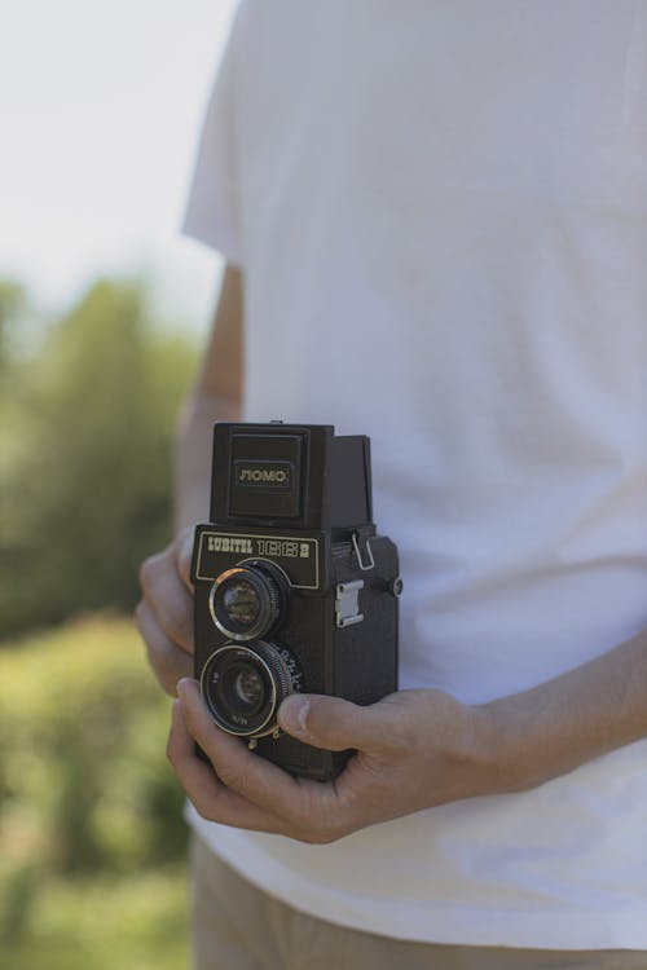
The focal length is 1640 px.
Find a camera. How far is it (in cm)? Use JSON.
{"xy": [293, 585], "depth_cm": 74.8}
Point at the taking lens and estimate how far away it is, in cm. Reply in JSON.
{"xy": [249, 686], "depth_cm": 74.7}
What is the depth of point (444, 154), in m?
0.79
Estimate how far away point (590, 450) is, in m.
0.77
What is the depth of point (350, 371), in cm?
81.5
